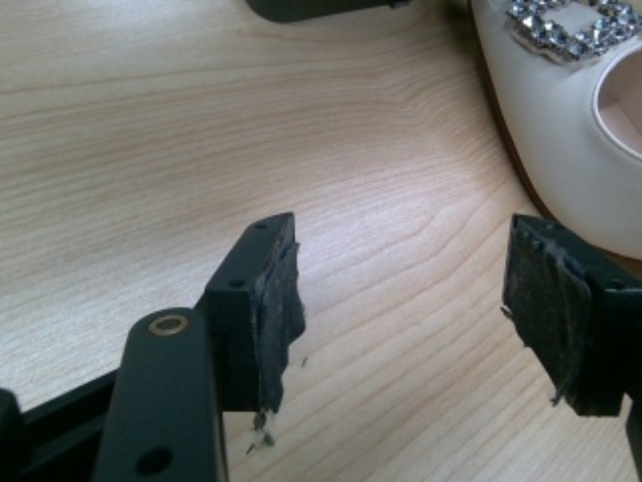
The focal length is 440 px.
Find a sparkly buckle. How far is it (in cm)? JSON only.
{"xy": [566, 47], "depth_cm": 16.0}
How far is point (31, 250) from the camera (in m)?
0.11
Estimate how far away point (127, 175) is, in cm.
12.9
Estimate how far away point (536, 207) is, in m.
0.18
